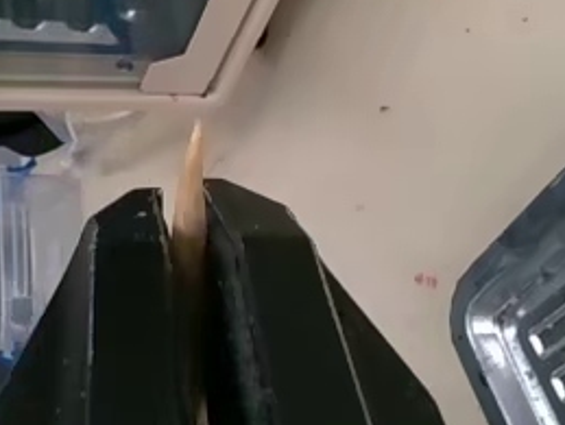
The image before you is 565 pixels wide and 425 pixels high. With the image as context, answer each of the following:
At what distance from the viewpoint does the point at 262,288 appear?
73 millimetres

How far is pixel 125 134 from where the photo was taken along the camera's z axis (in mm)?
587

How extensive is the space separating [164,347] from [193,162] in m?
0.028

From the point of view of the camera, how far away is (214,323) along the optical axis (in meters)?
0.078

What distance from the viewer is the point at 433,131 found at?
0.298 m

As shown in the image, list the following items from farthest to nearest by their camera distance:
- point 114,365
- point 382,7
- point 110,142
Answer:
point 110,142 → point 382,7 → point 114,365

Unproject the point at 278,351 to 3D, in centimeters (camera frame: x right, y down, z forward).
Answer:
(-0.1, 1.1, 6.8)

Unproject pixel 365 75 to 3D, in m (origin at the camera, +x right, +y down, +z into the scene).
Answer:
(0.030, -0.052, 0.333)

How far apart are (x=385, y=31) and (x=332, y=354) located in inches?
10.40

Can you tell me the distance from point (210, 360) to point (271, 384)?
0.015 metres

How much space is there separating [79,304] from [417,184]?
243mm

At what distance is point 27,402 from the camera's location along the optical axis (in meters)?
0.065

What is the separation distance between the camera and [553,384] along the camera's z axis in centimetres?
24.3

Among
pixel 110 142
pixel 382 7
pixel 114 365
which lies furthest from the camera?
pixel 110 142

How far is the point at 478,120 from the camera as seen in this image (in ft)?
0.911

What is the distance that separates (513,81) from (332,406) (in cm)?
21.5

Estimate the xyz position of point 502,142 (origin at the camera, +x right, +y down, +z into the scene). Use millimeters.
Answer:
(64, -21, 267)

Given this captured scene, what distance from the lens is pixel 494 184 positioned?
0.270 meters

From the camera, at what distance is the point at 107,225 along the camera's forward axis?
0.080 m

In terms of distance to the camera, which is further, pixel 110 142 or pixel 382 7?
pixel 110 142

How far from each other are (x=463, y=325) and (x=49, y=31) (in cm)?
18.7
